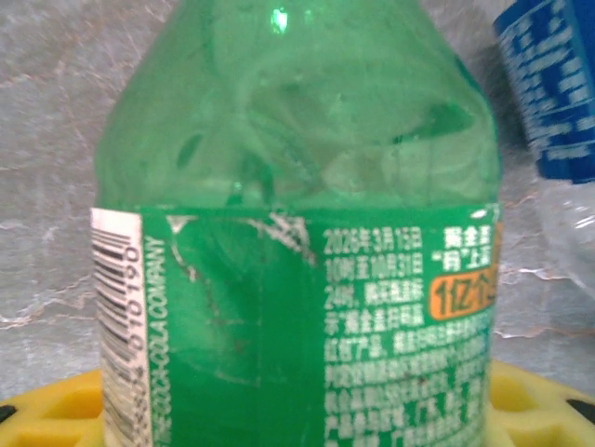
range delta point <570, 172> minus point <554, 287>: -3.4 cm.
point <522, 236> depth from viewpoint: 11.3 cm.
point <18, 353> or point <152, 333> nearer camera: Point <152, 333>.
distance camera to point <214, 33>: 11.2 cm.
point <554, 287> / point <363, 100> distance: 8.4 cm.
